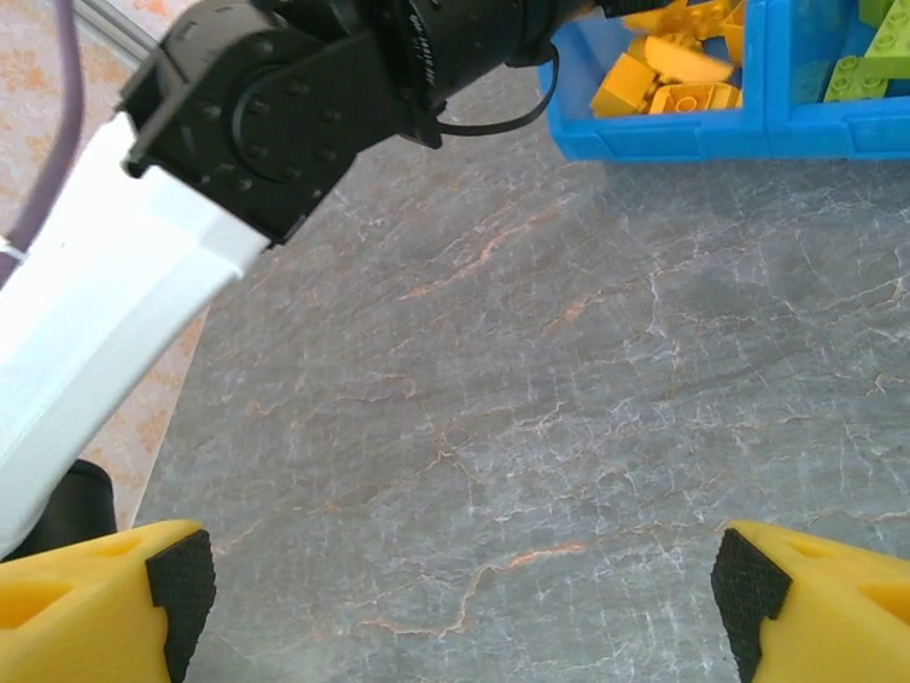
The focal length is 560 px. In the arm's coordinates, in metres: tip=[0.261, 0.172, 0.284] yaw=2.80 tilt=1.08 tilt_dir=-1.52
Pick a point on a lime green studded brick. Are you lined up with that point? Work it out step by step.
Lime green studded brick: pixel (886, 60)
Going straight down, the gripper lands at: (761, 605)
Offset right in the image ~ 0.142 m
Offset up in the image ~ 0.282 m
Image right, in the arm's axes = (cos(yaw), sin(yaw)) = (cos(2.80), sin(2.80)) = (-0.942, 0.335)
Image up, in the arm's axes = (-sin(yaw), cos(yaw)) = (-0.335, -0.942)
Move = offset right * image right + offset up * image up = 0.142 * (-0.942, 0.335) + 0.282 * (-0.335, -0.942) = (-0.228, -0.218) m
Target = tip + move = (0.261, 0.172) + (-0.228, -0.218) = (0.033, -0.046) m
Distance to move = sqrt((-0.228)**2 + (-0.218)**2) = 0.315 m
Lined up (within 0.02 m)? 0.315 >= 0.02, so no
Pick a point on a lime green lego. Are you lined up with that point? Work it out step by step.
Lime green lego: pixel (850, 84)
Going straight down, the gripper lands at: (761, 605)
Offset right in the image ~ 0.126 m
Offset up in the image ~ 0.292 m
Image right, in the arm's axes = (cos(yaw), sin(yaw)) = (cos(2.80), sin(2.80)) = (-0.942, 0.335)
Image up, in the arm's axes = (-sin(yaw), cos(yaw)) = (-0.335, -0.942)
Move = offset right * image right + offset up * image up = 0.126 * (-0.942, 0.335) + 0.292 * (-0.335, -0.942) = (-0.217, -0.233) m
Target = tip + move = (0.261, 0.172) + (-0.217, -0.233) = (0.044, -0.061) m
Distance to move = sqrt((-0.217)**2 + (-0.233)**2) = 0.318 m
Lined up (within 0.02 m)? 0.318 >= 0.02, so no
